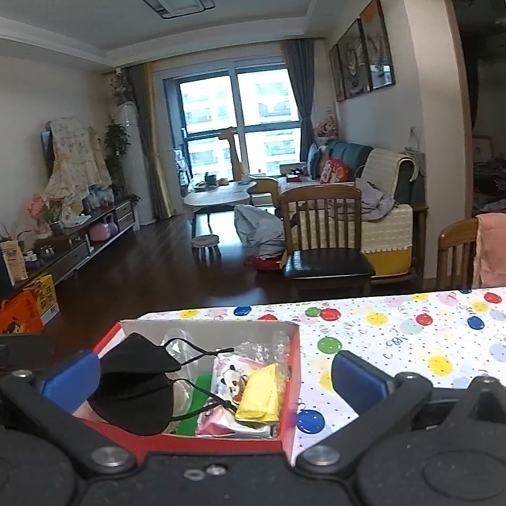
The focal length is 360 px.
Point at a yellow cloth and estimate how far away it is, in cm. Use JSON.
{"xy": [258, 405], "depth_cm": 33.9}
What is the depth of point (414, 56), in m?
1.586
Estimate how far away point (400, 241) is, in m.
1.855
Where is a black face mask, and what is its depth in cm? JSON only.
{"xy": [133, 398], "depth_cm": 35.4}
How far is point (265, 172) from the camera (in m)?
4.873
